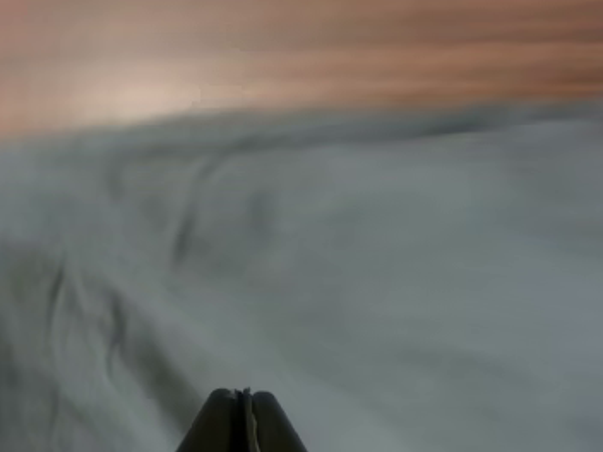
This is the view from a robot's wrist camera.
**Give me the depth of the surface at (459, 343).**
It's 18.5 cm away.

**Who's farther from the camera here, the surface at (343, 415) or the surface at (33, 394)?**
The surface at (33, 394) is further away.

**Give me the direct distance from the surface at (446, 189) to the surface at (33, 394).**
Best guess: 21.2 cm.

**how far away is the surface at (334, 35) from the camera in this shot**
Depth: 21.3 cm.

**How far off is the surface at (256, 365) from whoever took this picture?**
I'd estimate 21.3 cm.

